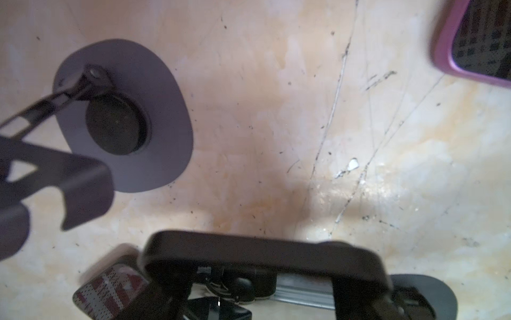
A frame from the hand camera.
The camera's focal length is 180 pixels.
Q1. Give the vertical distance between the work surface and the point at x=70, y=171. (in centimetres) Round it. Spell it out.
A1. Six centimetres.

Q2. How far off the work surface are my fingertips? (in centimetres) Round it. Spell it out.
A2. Three centimetres.

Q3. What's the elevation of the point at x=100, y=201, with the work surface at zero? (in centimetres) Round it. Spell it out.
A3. Six centimetres.

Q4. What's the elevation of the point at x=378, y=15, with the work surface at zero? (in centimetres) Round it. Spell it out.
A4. Zero centimetres.

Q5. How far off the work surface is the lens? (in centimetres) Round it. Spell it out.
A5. Eleven centimetres.

